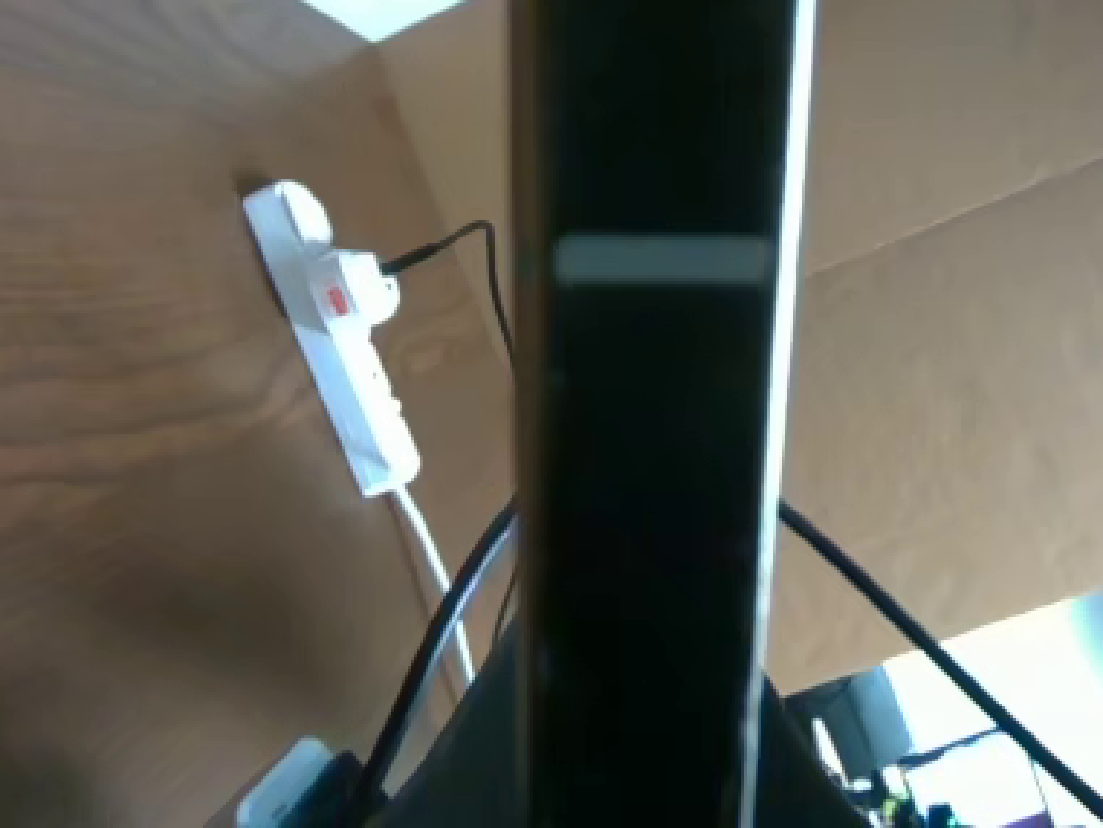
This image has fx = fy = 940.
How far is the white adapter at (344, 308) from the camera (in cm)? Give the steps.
Physical span ≈ 20.1 cm
Edges: (293, 185), (414, 473)
Span in pixels = √((414 − 293)² + (473 − 185)²) = 312 px
Distance from the camera = focal length × physical span / span in pixels = 940 × 20.1 / 312 = 60.6 cm
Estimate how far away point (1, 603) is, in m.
0.309
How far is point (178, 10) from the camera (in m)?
0.599
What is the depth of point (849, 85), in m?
0.942
